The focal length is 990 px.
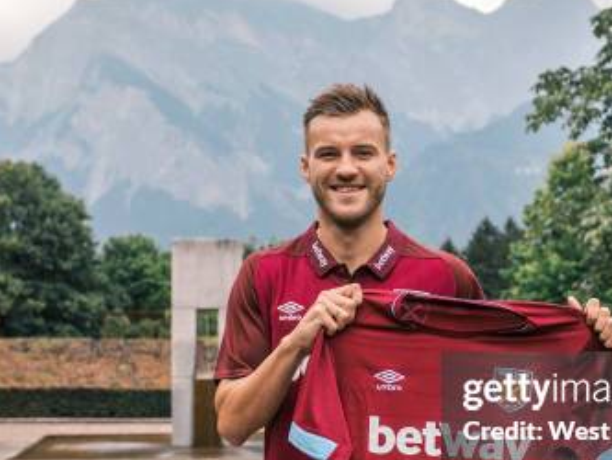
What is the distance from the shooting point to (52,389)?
1117 inches

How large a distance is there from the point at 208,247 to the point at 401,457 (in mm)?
16852

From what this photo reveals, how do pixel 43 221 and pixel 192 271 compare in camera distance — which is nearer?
pixel 192 271

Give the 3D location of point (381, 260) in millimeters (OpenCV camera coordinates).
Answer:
(245, 99, 3211)

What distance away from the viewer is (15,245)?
4986 centimetres

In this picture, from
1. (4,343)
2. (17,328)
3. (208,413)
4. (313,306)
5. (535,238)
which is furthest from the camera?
(17,328)

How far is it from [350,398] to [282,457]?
0.29m

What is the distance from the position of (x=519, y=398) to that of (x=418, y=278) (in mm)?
505

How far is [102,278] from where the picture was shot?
189ft

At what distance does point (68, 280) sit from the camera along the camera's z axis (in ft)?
176

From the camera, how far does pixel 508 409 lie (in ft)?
10.3

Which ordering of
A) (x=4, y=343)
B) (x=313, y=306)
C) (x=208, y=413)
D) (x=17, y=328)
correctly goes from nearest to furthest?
(x=313, y=306) < (x=208, y=413) < (x=4, y=343) < (x=17, y=328)

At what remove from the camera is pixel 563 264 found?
4674 cm

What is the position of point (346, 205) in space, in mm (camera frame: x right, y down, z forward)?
(126, -76, 3084)

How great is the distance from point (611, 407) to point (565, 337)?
26cm

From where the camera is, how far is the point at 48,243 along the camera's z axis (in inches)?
2084

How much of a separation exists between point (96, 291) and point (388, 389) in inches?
2164

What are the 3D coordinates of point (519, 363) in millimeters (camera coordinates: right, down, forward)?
(681, 425, 3130)

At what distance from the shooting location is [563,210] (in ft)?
57.5

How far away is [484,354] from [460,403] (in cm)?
18

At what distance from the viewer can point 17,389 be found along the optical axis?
28430 millimetres

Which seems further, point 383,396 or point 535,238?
point 535,238

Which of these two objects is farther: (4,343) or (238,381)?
(4,343)
